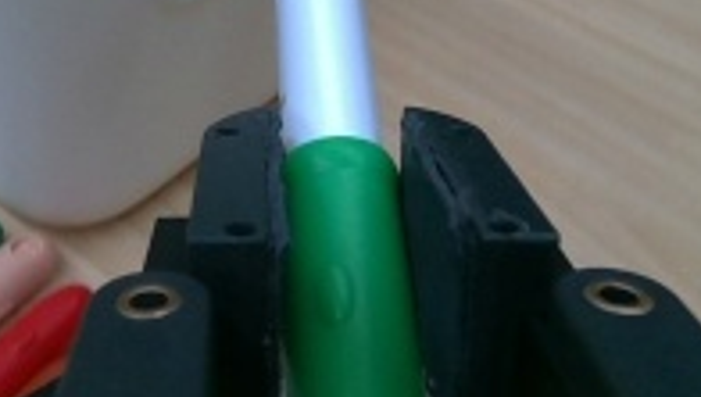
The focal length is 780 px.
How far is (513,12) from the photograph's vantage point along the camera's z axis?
360 millimetres

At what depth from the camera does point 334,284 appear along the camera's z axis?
8.5 cm

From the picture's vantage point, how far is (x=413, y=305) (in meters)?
0.087

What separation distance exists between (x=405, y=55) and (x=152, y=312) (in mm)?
277

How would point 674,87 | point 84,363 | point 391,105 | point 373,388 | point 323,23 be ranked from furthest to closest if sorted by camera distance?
point 674,87 > point 391,105 > point 323,23 > point 373,388 > point 84,363

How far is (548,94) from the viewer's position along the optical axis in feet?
1.072

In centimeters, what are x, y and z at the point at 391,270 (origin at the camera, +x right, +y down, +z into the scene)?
(0.4, 0.8, 8.7)

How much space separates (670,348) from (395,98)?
10.01 inches

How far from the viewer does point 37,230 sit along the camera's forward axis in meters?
0.250

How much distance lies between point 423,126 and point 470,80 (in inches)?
9.41

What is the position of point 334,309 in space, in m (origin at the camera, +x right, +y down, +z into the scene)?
(-0.002, 0.011, 0.083)

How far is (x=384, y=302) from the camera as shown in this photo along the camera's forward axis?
84 mm

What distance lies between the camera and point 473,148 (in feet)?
0.292

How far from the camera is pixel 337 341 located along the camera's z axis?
0.268ft

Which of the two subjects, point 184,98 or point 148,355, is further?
point 184,98

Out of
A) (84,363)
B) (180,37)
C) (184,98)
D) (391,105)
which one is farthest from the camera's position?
(391,105)

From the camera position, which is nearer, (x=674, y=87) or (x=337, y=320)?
(x=337, y=320)

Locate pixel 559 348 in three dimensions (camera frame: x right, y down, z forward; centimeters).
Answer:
(1.8, 1.3, 7.0)

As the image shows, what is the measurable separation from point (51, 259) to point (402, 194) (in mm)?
169

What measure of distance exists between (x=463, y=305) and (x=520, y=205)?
0.45 inches

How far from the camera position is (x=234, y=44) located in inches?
9.38

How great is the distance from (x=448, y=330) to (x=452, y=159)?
1.9cm

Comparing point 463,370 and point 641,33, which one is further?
point 641,33
